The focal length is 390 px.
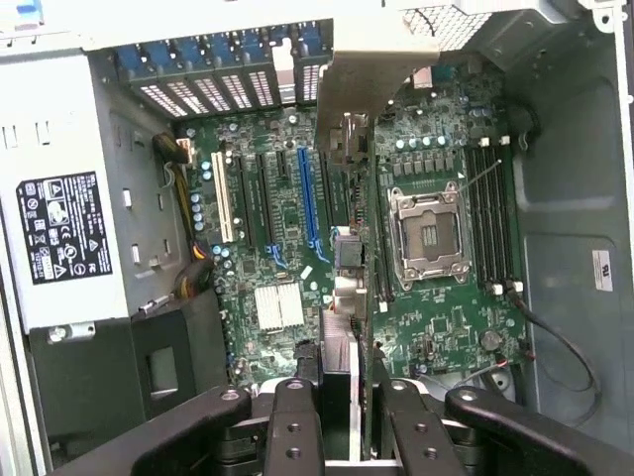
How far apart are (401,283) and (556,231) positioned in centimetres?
14.4

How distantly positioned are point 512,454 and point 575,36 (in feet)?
0.960

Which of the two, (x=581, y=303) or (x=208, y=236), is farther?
(x=208, y=236)

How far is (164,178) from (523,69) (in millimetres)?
326

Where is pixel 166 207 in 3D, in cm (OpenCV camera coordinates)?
(-13.0, -3.1, 34.0)

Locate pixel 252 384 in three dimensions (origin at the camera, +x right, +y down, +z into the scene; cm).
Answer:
(-6.5, 14.3, 39.3)

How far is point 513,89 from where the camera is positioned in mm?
370

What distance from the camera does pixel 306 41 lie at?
0.267m

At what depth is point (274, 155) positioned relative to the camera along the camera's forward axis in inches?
15.06

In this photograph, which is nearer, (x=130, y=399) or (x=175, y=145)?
(x=130, y=399)

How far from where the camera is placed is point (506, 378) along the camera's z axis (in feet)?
1.364

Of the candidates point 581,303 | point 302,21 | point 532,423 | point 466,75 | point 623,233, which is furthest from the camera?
point 466,75

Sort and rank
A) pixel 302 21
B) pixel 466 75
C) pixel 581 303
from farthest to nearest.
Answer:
1. pixel 466 75
2. pixel 581 303
3. pixel 302 21

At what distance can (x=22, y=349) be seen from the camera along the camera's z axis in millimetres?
240

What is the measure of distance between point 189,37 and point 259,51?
0.046 metres

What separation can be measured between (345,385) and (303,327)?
281mm

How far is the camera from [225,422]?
9.4 centimetres

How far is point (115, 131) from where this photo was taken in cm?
25.9

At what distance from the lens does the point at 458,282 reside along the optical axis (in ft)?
1.293

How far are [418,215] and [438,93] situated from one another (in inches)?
4.80

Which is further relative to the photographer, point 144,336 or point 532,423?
point 144,336

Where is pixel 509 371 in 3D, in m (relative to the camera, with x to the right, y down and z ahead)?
(0.209, 0.138, 0.417)

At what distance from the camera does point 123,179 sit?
0.866ft
